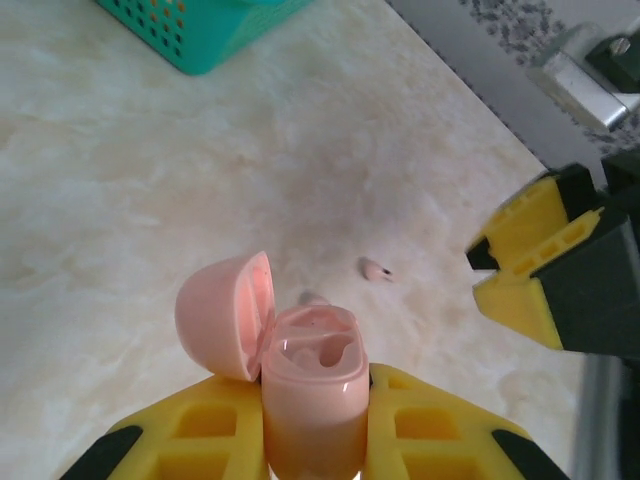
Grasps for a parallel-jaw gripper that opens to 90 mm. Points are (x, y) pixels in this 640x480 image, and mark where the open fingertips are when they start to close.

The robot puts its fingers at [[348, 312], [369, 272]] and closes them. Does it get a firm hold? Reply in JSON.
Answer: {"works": false, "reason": "finger_hits_object"}

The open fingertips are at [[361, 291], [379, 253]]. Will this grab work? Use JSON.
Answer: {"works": true}

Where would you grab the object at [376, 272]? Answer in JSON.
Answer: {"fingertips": [[367, 291], [381, 258]]}

